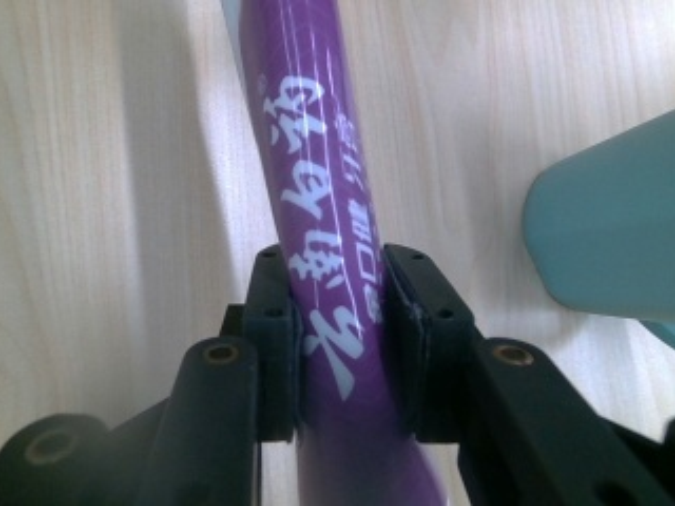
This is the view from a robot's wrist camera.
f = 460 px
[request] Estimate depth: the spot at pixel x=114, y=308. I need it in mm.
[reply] ~133 millimetres.
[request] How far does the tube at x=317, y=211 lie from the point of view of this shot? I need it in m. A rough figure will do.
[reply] ~0.08 metres.
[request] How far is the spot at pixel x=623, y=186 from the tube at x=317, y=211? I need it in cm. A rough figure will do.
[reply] ~13 centimetres.
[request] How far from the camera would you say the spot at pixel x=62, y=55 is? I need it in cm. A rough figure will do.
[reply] ~13 centimetres.
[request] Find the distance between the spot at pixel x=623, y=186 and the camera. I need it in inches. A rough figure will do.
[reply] ~7 inches.
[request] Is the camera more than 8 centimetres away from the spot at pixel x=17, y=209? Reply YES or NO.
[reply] YES.
